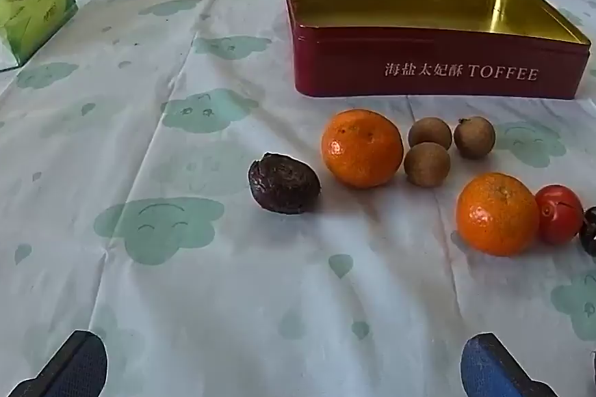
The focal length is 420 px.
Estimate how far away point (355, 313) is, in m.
0.174
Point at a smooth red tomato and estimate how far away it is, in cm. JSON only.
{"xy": [560, 207], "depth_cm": 17.6}
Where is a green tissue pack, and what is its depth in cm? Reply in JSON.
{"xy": [31, 6], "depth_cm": 35.6}
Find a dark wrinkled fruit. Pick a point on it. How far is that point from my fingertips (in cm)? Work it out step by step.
Where the fingertips would meet: pixel (282, 321), depth ≈ 13.1 cm
Dark wrinkled fruit: pixel (286, 185), depth ≈ 19.7 cm
Ahead = object depth − fingertip depth = 19.7 − 13.1 = 6.6 cm
Right of the fingertips ≈ 0.1 cm
Down from the fingertips ≈ -4.7 cm
Distance = √(ahead² + right² + down²) = √(6.6² + 0.1² + (-4.7)²) = 8.1 cm
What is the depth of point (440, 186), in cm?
21.9
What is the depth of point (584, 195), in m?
0.210
